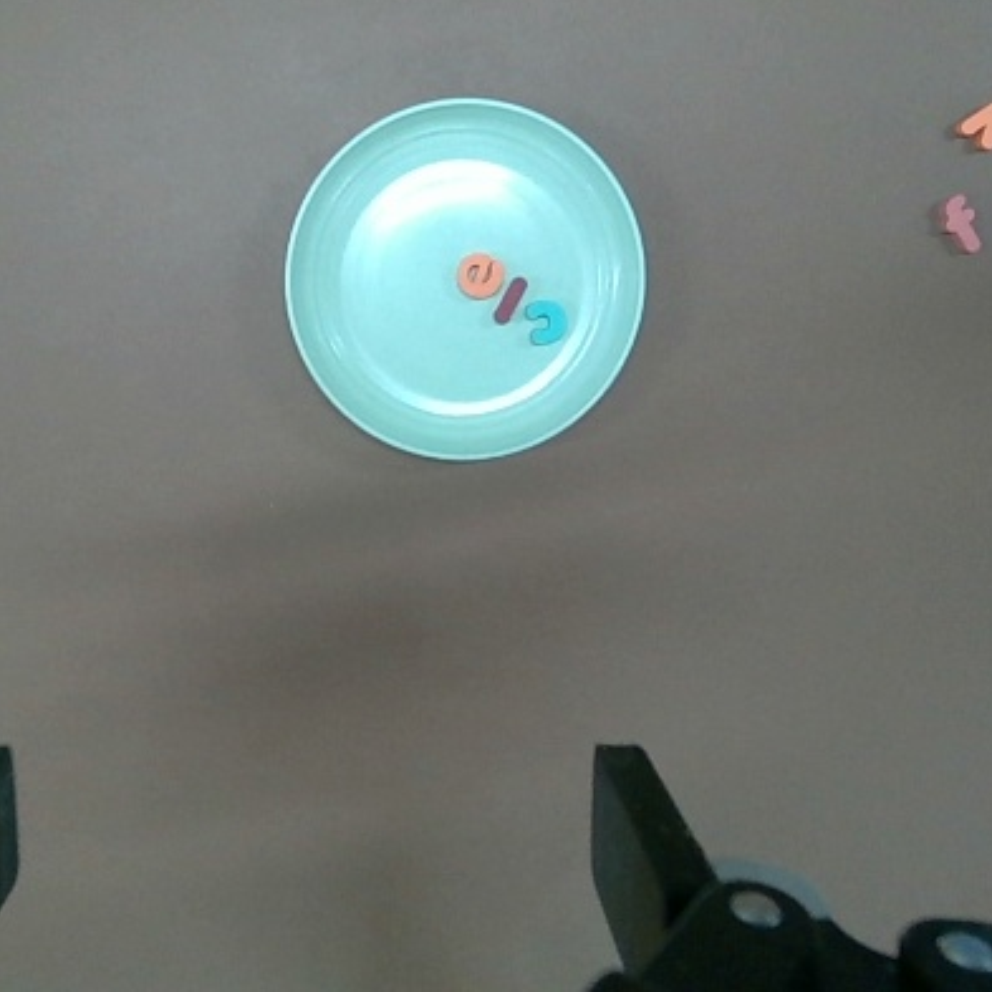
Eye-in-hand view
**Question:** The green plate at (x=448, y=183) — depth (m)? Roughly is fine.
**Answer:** Roughly 0.55 meters.

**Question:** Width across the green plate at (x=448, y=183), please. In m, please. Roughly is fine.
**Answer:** Roughly 0.20 meters.

